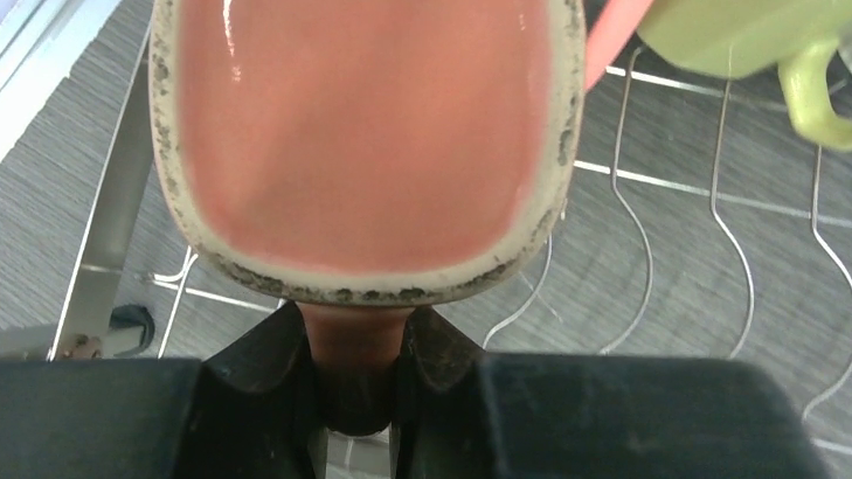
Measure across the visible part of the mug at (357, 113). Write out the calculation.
Actual span ≈ 5.6 cm
Edges: (151, 113), (581, 113)
Span in the image = 581 - 151 = 430 px
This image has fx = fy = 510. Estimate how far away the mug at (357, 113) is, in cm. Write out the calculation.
Depth = focal length * actual span / span in the image = 510 * 5.6 / 430 = 6.6 cm
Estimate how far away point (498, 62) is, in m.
0.064
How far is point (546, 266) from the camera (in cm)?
23.3
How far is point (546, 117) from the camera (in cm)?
6.5
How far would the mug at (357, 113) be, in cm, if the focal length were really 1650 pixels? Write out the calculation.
Depth = focal length * actual span / span in the image = 1650 * 5.6 / 430 = 21.5 cm
